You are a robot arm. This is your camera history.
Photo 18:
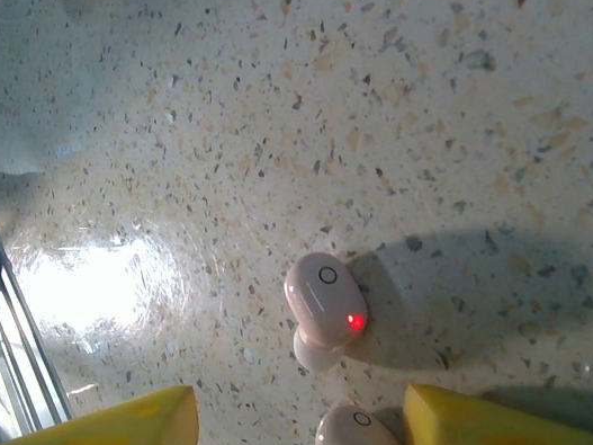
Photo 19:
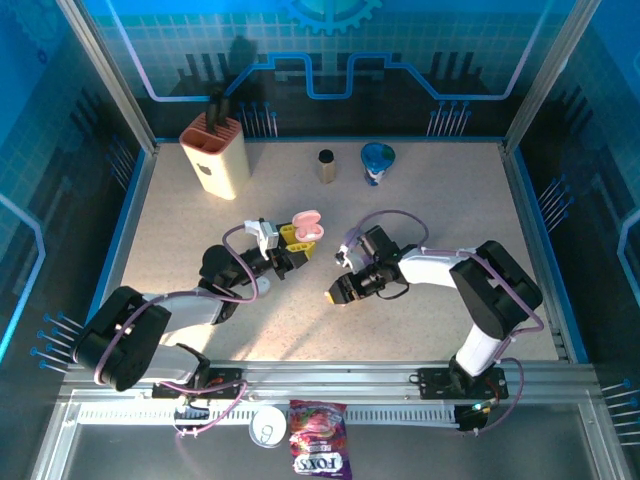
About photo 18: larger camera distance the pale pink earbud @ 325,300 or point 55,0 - Point 55,0
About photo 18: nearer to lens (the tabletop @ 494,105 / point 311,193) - The tabletop @ 494,105
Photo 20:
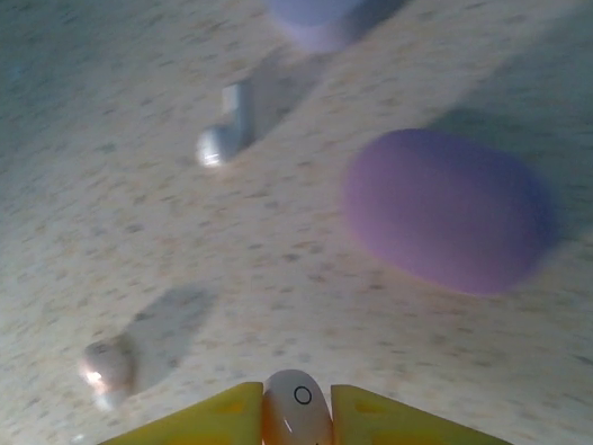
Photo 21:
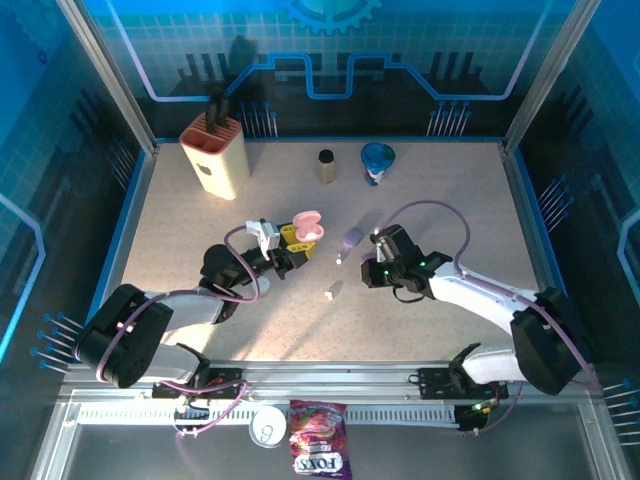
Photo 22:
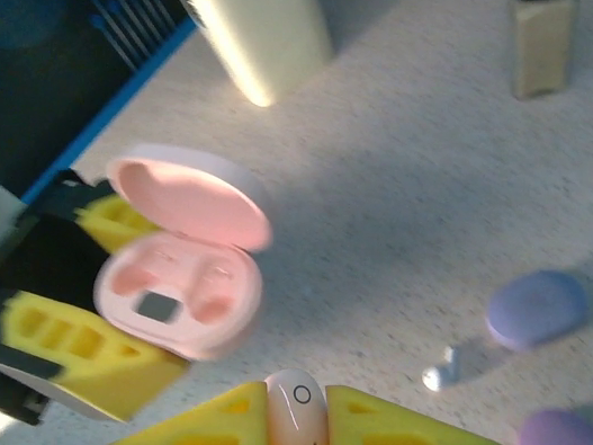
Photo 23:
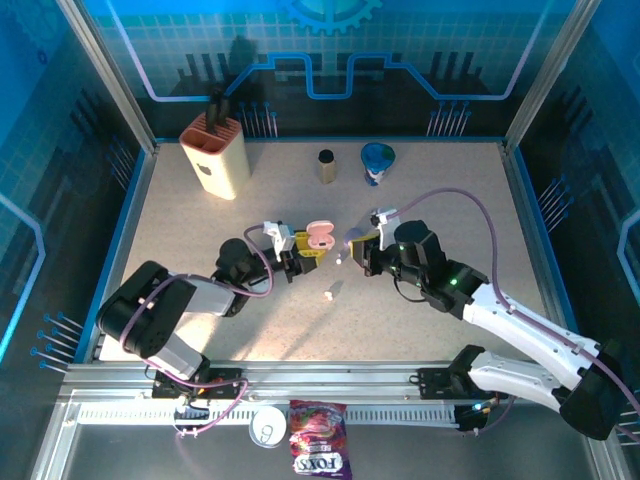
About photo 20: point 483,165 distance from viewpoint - 11.7 cm
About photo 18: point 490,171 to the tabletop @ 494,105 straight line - 1.2 cm
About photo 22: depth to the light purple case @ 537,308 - 26.8 cm
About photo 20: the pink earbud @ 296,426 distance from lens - 8.2 cm
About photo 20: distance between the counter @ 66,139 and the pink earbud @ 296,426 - 17.7 cm
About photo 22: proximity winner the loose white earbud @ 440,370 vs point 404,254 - The loose white earbud @ 440,370
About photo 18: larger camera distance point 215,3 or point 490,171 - Point 215,3
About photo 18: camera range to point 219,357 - 13.6 cm
